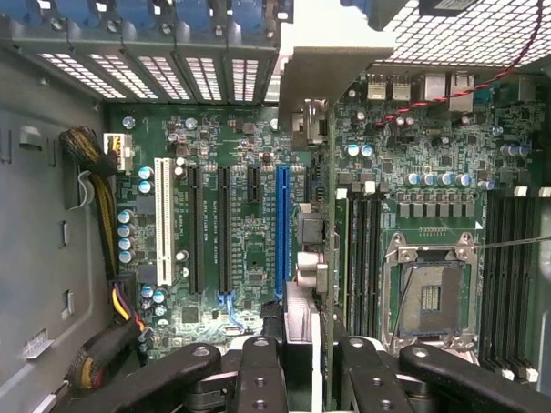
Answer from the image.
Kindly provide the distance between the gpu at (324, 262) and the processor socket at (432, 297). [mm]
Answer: 190 mm
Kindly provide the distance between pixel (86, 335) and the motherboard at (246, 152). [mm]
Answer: 154 mm
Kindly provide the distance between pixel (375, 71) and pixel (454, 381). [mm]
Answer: 199 mm
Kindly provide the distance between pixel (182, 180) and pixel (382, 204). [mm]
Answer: 146 mm
